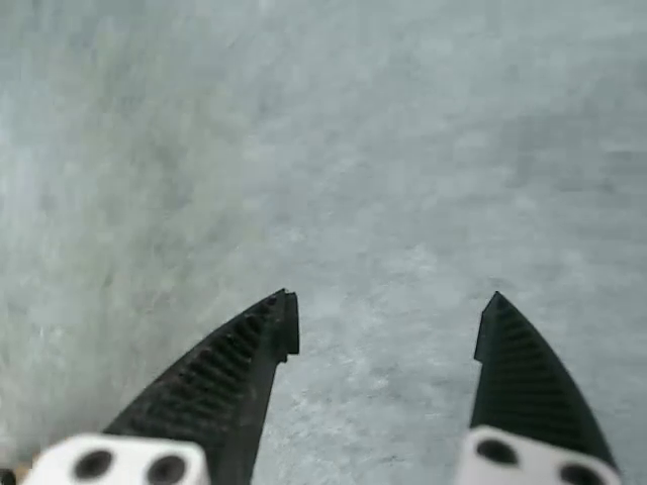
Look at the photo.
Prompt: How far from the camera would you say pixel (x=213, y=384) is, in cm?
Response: approximately 9.4 centimeters

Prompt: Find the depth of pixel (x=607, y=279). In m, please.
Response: approximately 0.236 meters

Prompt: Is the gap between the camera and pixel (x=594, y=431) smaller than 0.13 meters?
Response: yes

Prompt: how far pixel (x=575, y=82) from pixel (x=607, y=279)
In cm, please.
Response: approximately 10.0 centimeters

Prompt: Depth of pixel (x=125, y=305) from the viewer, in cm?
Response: approximately 26.7 centimeters

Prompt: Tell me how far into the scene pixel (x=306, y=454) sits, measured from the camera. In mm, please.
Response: approximately 273 millimeters

